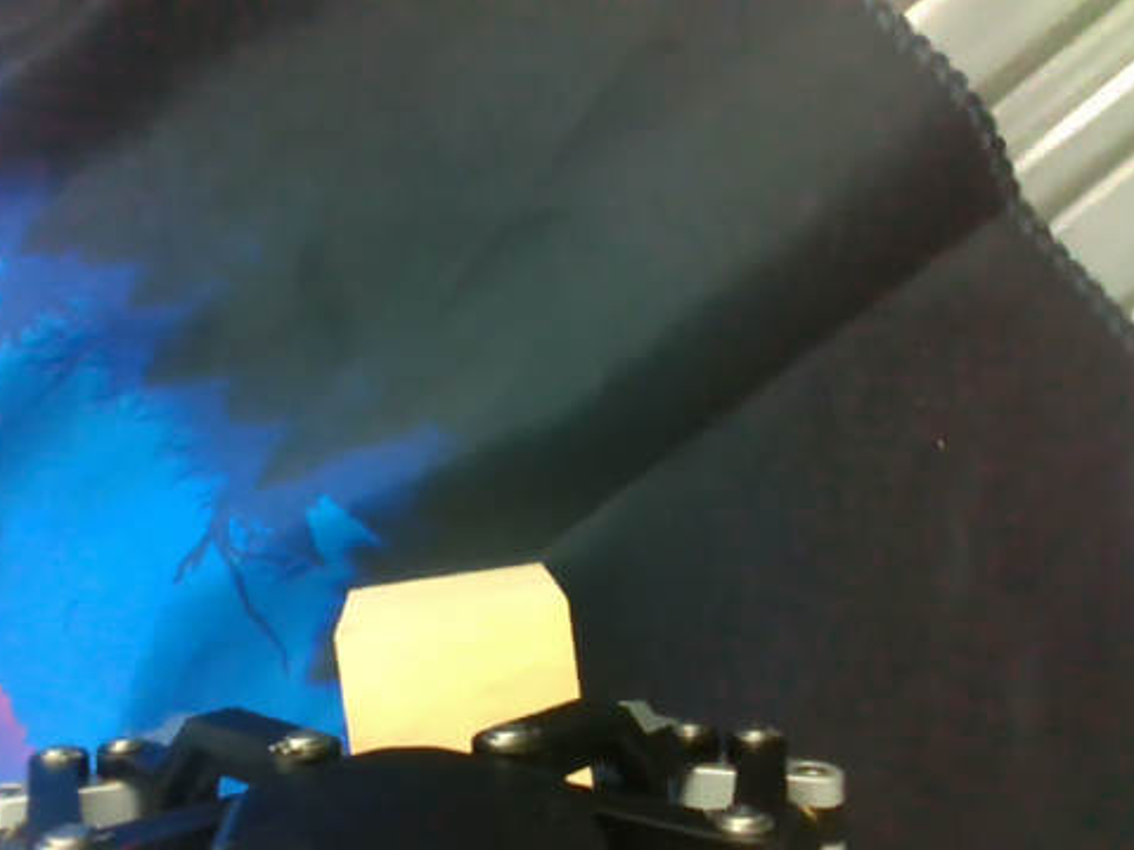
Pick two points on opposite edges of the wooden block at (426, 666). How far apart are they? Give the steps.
True size ≈ 6.0 cm
Edge pixels: (342, 679), (574, 646)
Size in pixels = √((574 - 342)² + (679 - 646)²) = 234 px
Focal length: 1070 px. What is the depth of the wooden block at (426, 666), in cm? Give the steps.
Depth = focal length · true size / size in pixels = 1070 · 6.0 / 234 = 27.4 cm
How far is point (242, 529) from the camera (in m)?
0.329
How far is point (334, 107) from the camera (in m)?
0.324
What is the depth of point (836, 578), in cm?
33.1
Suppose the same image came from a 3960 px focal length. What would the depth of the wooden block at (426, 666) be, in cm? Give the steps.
Depth = focal length · true size / size in pixels = 3960 · 6.0 / 234 = 101.5 cm
